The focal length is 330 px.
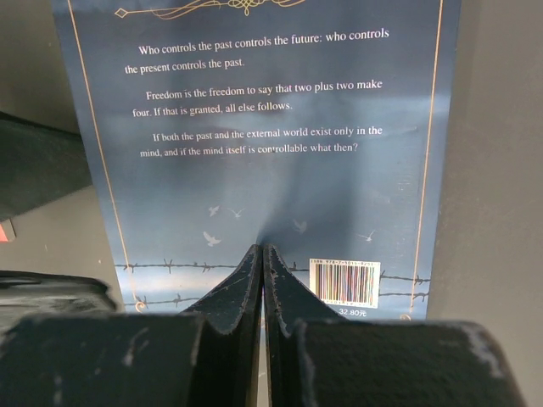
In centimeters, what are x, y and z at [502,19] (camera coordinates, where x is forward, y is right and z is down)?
(11.6, 8.2, -6.6)

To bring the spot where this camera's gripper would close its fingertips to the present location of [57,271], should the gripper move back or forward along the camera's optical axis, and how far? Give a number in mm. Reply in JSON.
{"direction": "forward", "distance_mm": 53}

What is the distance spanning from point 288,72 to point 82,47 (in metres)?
0.08

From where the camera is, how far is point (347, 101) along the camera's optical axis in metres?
0.12

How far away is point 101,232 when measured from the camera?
185mm

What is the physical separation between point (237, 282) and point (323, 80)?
7.8cm

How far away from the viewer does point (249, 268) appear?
0.11m

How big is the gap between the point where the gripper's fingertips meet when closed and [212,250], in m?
0.02

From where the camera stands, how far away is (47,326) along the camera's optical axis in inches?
1.31

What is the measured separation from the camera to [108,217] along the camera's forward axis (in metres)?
0.15

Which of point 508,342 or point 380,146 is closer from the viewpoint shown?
point 380,146

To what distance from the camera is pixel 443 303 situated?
157mm

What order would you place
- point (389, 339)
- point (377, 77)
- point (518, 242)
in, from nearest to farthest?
point (389, 339), point (377, 77), point (518, 242)

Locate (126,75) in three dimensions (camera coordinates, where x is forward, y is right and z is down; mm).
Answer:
(129, -57, -51)

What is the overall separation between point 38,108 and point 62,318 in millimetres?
175

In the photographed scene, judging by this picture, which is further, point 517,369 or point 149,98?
point 517,369

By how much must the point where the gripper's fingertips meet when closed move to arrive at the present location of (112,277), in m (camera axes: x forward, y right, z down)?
(0.045, -0.090, 0.022)

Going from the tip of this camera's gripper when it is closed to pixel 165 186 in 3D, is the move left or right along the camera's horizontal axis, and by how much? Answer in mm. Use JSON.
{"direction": "left", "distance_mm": 42}

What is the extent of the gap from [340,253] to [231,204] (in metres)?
0.05

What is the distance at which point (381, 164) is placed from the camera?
5.05 inches

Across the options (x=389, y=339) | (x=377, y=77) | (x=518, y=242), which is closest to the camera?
(x=389, y=339)

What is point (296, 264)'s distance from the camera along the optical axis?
0.15m

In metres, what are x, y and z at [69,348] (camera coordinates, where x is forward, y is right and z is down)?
(0.032, -0.019, 0.014)

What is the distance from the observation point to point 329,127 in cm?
12.7

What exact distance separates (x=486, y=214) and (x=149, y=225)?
0.484 ft
